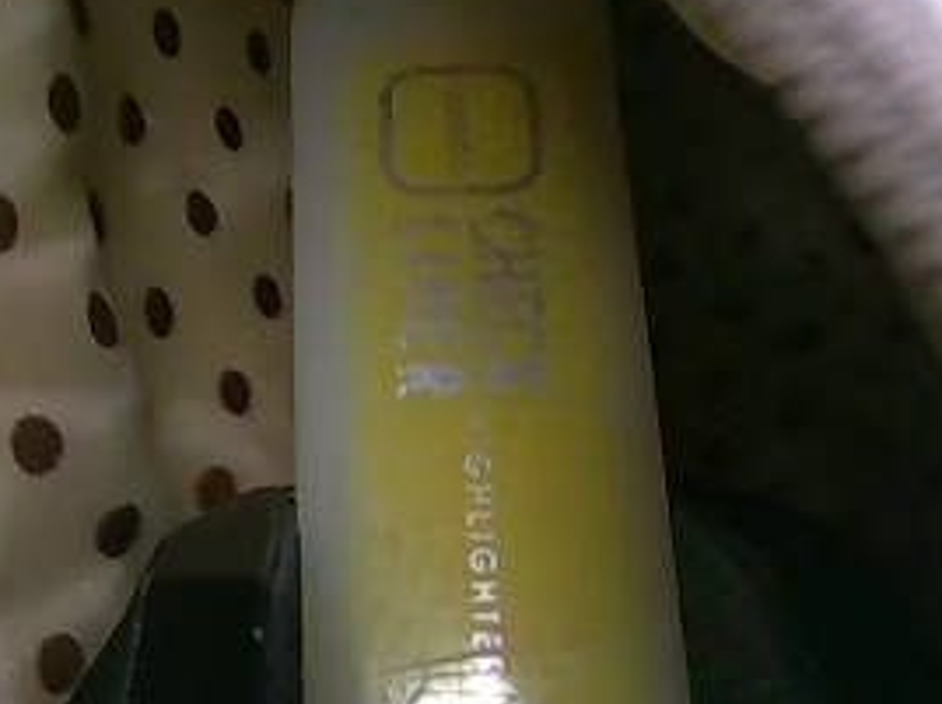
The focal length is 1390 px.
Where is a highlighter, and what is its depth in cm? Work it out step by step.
Position in the image: (474, 425)
Endpoints: (297, 381), (651, 370)
Span in pixels = √((651 − 297)² + (381 − 370)²) = 354 px
Physical span ≈ 2.2 cm
Depth = focal length × physical span / span in pixels = 1390 × 2.2 / 354 = 8.6 cm
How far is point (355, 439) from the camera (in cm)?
8.4
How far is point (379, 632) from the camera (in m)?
0.079
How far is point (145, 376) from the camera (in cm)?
9.4
